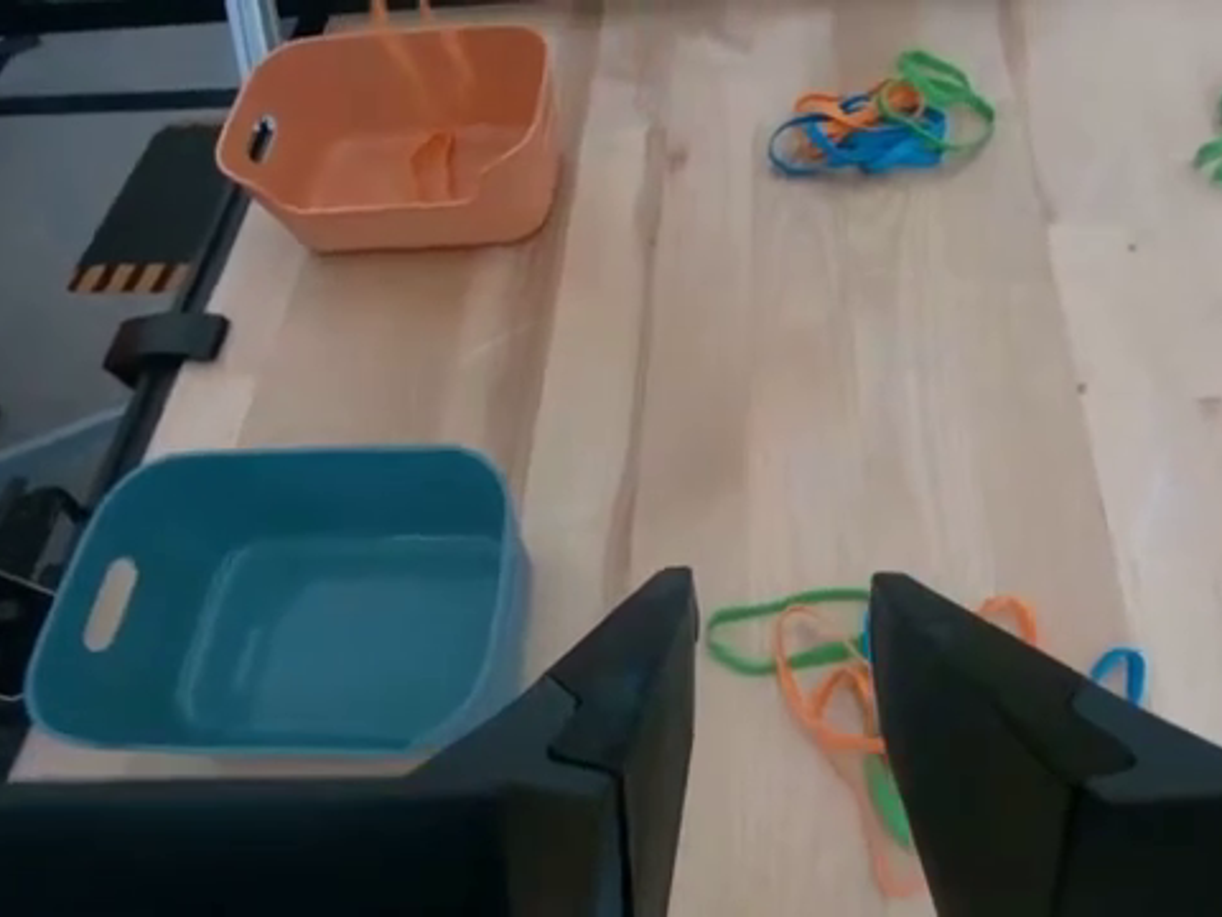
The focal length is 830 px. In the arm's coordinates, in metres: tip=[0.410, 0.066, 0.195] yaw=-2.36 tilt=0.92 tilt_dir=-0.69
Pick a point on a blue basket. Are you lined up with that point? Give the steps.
Blue basket: pixel (316, 638)
Spot straight below the gripper: (812, 827)
Gap right in the picture ~ -0.190 m
Gap up in the picture ~ 0.070 m
Picture right, in the arm's axes = (cos(yaw), sin(yaw)) = (cos(-2.36), sin(-2.36)) = (-0.710, -0.704)
Picture up, in the arm's axes = (-sin(yaw), cos(yaw)) = (0.704, -0.710)
Move = gap right * picture right + gap up * picture up = -0.190 * (-0.710, -0.704) + 0.070 * (0.704, -0.710) = (0.184, 0.084) m
Target = tip + move = (0.410, 0.066) + (0.184, 0.084) = (0.594, 0.150) m
Distance to move = sqrt(0.184**2 + 0.084**2) = 0.202 m
Lined up (within 0.02 m)? 0.202 >= 0.02, so no
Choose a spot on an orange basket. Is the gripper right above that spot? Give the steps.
Orange basket: pixel (362, 98)
Spot straight below the gripper: (812, 827)
Gap right in the picture ~ -0.217 m
Gap up in the picture ~ 0.359 m
Picture right, in the arm's axes = (cos(yaw), sin(yaw)) = (cos(-2.36), sin(-2.36)) = (-0.710, -0.704)
Picture up, in the arm's axes = (-sin(yaw), cos(yaw)) = (0.704, -0.710)
Move = gap right * picture right + gap up * picture up = -0.217 * (-0.710, -0.704) + 0.359 * (0.704, -0.710) = (0.407, -0.102) m
Target = tip + move = (0.410, 0.066) + (0.407, -0.102) = (0.817, -0.036) m
Distance to move = sqrt(0.407**2 + (-0.102)**2) = 0.420 m
Lined up (within 0.02 m)? 0.420 >= 0.02, so no
